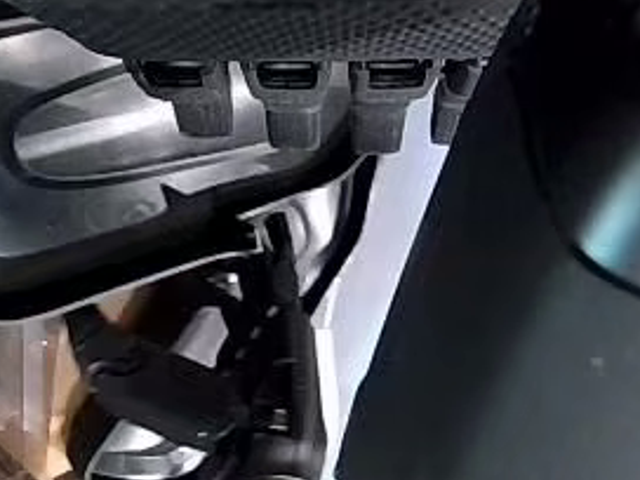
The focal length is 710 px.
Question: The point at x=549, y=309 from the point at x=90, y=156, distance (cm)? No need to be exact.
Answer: approx 31 cm

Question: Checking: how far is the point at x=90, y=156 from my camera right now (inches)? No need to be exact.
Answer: The point at x=90, y=156 sits about 13 in away.

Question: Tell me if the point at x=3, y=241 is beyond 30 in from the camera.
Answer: no

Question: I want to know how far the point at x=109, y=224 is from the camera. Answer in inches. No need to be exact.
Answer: The depth is 14 in.

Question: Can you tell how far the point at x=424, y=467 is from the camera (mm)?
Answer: 73 mm.

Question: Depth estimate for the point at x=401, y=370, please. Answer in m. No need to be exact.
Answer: Depth: 0.08 m.

